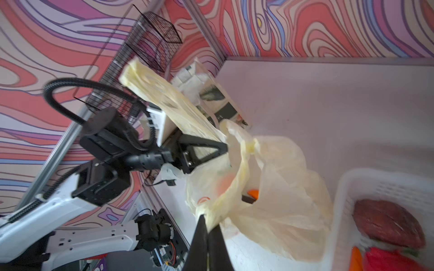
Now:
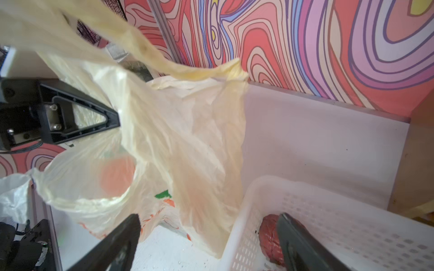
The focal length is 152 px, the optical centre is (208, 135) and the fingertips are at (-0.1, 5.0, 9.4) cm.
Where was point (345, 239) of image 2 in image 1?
out of view
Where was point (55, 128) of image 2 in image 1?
[189, 164]
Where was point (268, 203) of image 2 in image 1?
[359, 189]
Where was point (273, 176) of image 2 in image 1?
[364, 168]
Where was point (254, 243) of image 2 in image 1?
[349, 222]
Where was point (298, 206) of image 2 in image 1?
[396, 191]
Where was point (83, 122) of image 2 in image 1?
[201, 155]
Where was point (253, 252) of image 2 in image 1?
[349, 228]
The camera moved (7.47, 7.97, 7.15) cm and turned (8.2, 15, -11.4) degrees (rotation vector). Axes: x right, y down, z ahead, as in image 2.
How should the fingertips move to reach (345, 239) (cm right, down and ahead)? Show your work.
Same point in image 1: out of view, so can't triangulate
Depth by eye ≈ 22.2 cm
Right of the camera ≈ 20.2 cm
Down from the camera ≈ 14.3 cm
From the fingertips = (right, down, depth) - fingertips = (20.2, 14.3, 22.2) - (-0.1, 5.0, 9.4) = (20.3, 9.3, 12.8) cm
Is that point where the fingertips would close? no
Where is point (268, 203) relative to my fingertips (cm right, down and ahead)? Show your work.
Same point in image 1: (359, 189)
Lens distortion: small
With the camera's turn undone = (359, 189) rotated by (-8.2, -15, 11.4) degrees = (289, 225)
Parallax in y = 225 - 203 = 22 px
Pixels from centre = 225 - 135 = 90 px
Depth = (focal length × move down - pixels from centre × move ahead) / parallax = (152 × 7.97 - 90 × 7.15) / 22 = (1211.44 - 643.5) / 22 = 567.94 / 22 = 25.8 cm
Right of the camera ≈ 10.3 cm
Down from the camera ≈ 10.8 cm
From the fingertips = (right, down, depth) - fingertips = (10.3, 10.8, 25.8) - (-0.1, 5.0, 9.4) = (10.4, 5.8, 16.4) cm
Is that point where the fingertips would close? no
